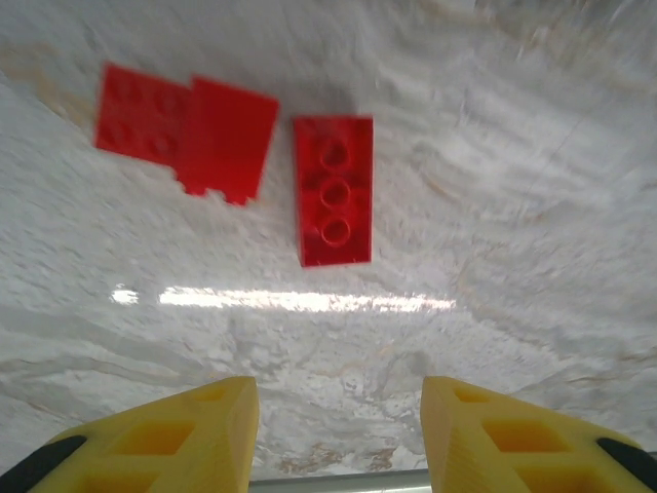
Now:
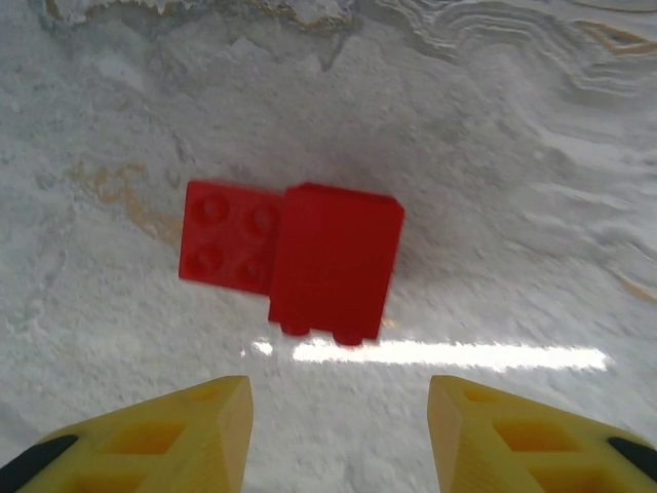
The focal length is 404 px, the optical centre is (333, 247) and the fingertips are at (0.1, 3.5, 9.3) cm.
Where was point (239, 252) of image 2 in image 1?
[147, 129]
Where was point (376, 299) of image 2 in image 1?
[256, 168]
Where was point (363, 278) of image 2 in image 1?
[248, 152]
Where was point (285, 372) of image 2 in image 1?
[182, 243]
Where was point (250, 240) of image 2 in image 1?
[157, 120]
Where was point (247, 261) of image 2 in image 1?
[154, 137]
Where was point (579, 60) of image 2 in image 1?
[408, 17]
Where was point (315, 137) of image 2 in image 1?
[212, 44]
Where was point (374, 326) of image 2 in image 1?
[254, 187]
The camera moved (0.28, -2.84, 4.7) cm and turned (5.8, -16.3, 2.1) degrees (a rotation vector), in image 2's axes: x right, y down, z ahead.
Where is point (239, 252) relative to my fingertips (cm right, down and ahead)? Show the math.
Same point in image 1: (147, 129)
Lens distortion: small
With the camera's turn undone = (147, 129) rotated by (-5.8, 16.3, -2.1) degrees = (273, 184)
Parallax in y = 184 − 252 = -68 px
Pixels from centre = 184 − 247 = -63 px
Depth = (focal length × move down − pixels from centre × move ahead) / parallax = (404 × (-2.84) − (-63) × 4.7) / (-68) = (-1147.36 − (-296.1)) / (-68) = -851.26 / (-68) = 12.5 cm
Right of the camera = (x − centre x) × depth / focal length = (239 − 333) × 12.5 / 404 = -2.9 cm
Down from the camera = (y − centre y) × depth / focal length = (252 − 247) × 12.5 / 404 = 0.2 cm
Offset = (right, down, depth) − fingertips = (-2.9, 0.2, 12.5) − (0.1, 3.5, 9.3) = (-3.0, -3.3, 3.2) cm
If I closed now, would that point be between the fingertips? no
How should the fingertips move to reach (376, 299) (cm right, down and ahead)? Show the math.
Same point in image 1: (256, 168)
Lens distortion: small
With the camera's turn undone = (256, 168) rotated by (-5.8, 16.3, -2.1) degrees = (370, 212)
Parallax in y = 212 − 299 = -87 px
Pixels from centre = 212 − 247 = -35 px
Depth = (focal length × move down − pixels from centre × move ahead) / parallax = (404 × (-2.84) − (-35) × 4.7) / (-87) = (-1147.36 − (-164.5)) / (-87) = -982.86 / (-87) = 11.3 cm
Right of the camera = (x − centre x) × depth / focal length = (376 − 333) × 11.3 / 404 = 1.2 cm
Down from the camera = (y − centre y) × depth / focal length = (299 − 247) × 11.3 / 404 = 1.5 cm
Offset = (right, down, depth) − fingertips = (1.2, 1.5, 11.3) − (0.1, 3.5, 9.3) = (1.1, -2.0, 2.0) cm
If I closed now, would that point be between the fingertips? no
